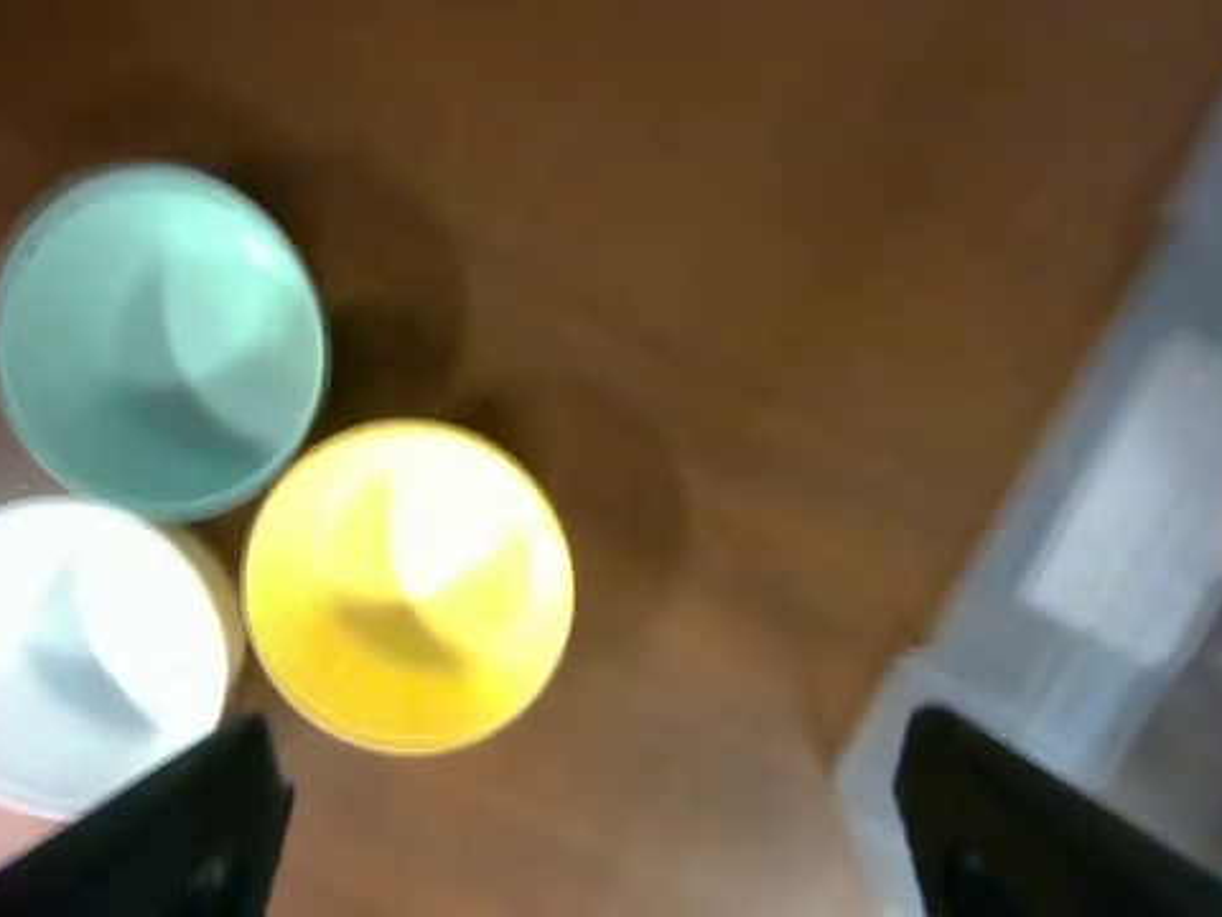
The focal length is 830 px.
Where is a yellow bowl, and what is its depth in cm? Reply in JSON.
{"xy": [408, 584], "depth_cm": 34.5}
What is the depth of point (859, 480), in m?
0.342
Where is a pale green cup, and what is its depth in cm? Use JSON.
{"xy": [159, 355], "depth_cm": 33.9}
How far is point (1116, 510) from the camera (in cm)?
34.0
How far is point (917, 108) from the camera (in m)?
0.329
